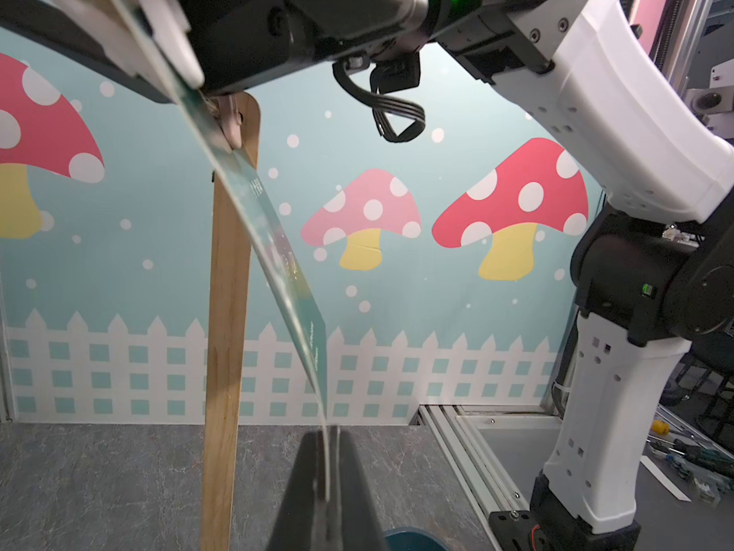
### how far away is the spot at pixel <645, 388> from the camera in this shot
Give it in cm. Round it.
About 34 cm

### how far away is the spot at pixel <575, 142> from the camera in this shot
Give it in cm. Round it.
About 25 cm

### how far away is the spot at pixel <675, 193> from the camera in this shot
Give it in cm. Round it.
About 27 cm

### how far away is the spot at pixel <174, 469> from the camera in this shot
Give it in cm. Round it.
About 49 cm

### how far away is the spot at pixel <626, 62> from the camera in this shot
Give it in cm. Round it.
About 22 cm

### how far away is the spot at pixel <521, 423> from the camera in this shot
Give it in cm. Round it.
About 74 cm

